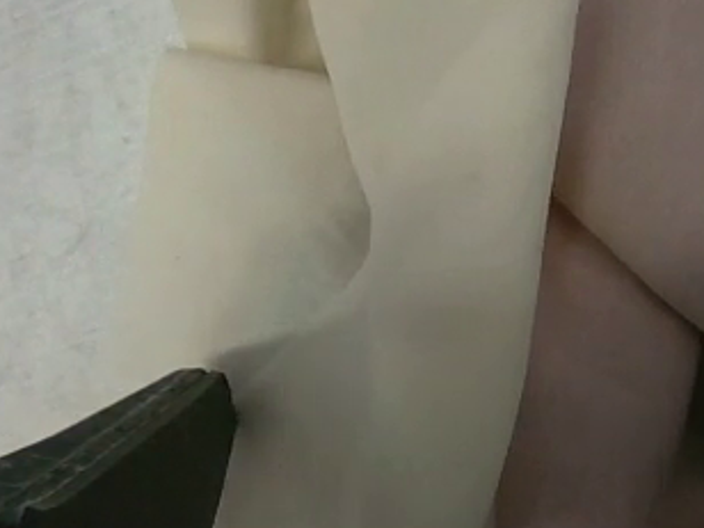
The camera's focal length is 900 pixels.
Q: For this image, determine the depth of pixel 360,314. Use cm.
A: 12.7 cm
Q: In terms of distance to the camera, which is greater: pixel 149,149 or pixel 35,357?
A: pixel 35,357
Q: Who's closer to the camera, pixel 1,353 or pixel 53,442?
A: pixel 53,442
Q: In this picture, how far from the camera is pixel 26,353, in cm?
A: 20.0 cm
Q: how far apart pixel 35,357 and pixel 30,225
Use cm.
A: 2.8 cm
